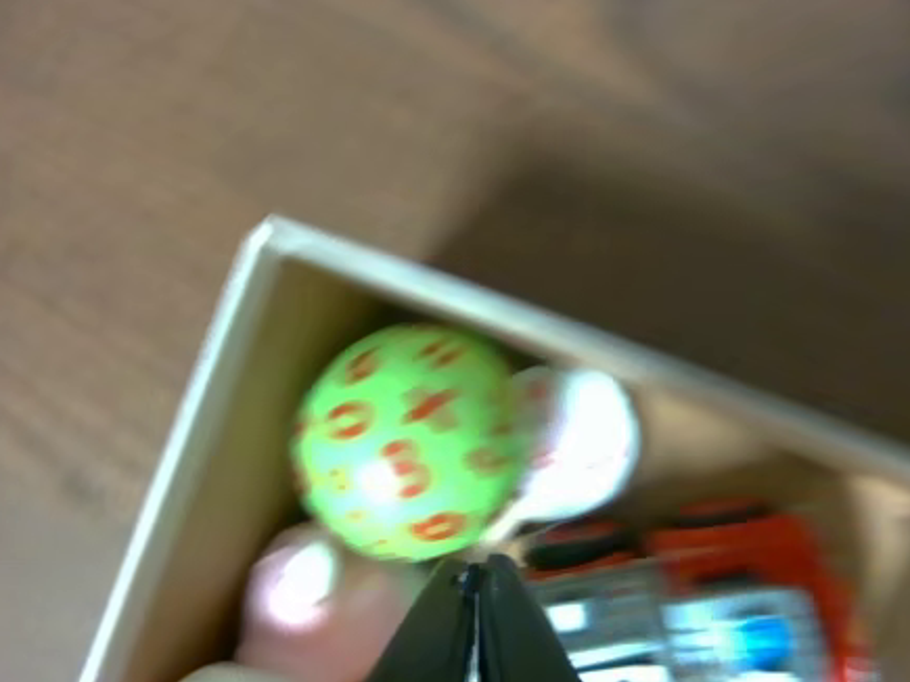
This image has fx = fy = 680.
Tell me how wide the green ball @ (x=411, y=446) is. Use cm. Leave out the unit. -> 5.8
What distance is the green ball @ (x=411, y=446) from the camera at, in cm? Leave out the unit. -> 16.4
